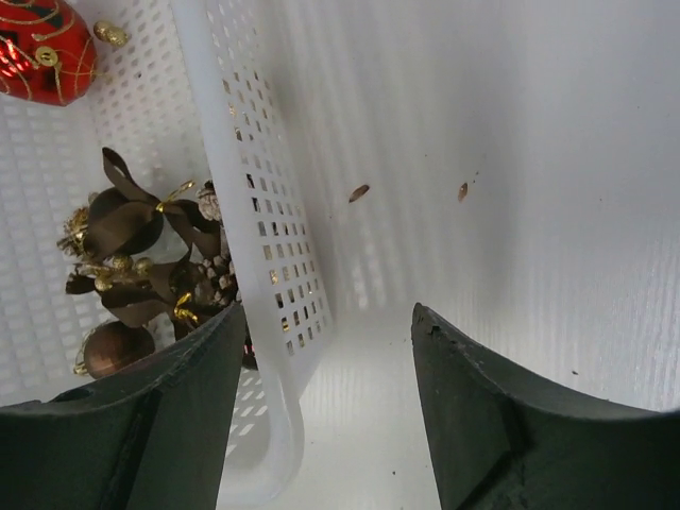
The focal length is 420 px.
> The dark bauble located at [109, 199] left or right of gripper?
left
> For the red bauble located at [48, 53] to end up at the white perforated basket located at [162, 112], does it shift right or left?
right
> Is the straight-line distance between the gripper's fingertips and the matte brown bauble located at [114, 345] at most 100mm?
no
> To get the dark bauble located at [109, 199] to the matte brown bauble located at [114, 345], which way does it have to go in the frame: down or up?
down
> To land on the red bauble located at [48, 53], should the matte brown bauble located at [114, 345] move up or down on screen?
up
